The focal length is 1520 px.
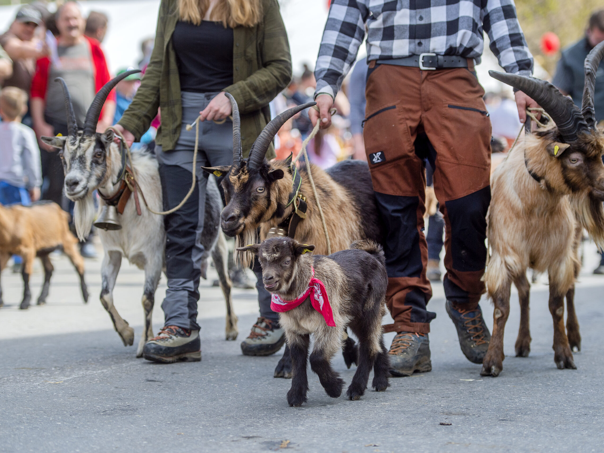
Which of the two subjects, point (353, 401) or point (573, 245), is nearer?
point (353, 401)

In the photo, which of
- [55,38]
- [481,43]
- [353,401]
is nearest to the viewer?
[353,401]

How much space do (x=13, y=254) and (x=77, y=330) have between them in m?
3.79

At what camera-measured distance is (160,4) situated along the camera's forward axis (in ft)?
35.8

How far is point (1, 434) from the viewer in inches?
265

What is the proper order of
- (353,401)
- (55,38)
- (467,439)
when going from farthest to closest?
(55,38) → (353,401) → (467,439)

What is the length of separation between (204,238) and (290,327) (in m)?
3.50

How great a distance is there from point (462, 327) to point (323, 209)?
1.20 metres

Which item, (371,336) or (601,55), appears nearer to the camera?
(371,336)

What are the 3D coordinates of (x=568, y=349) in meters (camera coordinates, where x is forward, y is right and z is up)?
(9.74, 1.71, -0.79)

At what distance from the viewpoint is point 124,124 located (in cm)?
1070

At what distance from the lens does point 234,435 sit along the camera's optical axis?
22.0ft

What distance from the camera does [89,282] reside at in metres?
19.0

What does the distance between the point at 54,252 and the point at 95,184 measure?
51.7ft

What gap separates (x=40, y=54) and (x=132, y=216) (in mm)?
10264

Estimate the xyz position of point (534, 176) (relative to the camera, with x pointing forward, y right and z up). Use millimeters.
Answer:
(9475, 1449, 311)

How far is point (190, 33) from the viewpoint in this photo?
10435mm

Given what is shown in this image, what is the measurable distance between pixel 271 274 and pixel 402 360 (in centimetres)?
214

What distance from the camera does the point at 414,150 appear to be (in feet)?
32.0

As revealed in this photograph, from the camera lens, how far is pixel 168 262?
1068cm

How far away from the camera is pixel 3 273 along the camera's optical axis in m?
20.7

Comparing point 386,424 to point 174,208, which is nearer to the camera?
point 386,424

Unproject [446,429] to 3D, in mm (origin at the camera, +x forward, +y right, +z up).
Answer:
(6836, 649, -913)
